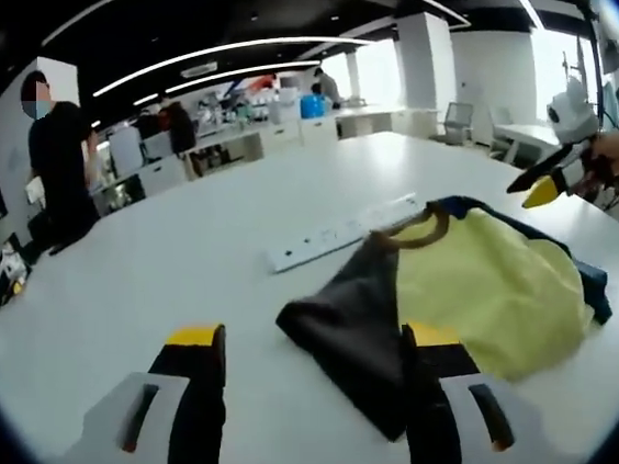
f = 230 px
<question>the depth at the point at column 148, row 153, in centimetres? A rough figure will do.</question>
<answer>Approximately 165 centimetres.</answer>
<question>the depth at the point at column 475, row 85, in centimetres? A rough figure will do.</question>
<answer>Approximately 276 centimetres.</answer>
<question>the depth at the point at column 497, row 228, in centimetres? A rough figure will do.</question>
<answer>Approximately 23 centimetres.</answer>
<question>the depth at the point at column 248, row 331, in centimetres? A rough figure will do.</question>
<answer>Approximately 21 centimetres.</answer>
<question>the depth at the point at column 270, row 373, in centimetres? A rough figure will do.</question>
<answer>Approximately 17 centimetres.</answer>
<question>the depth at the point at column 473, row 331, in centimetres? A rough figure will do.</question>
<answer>Approximately 16 centimetres.</answer>
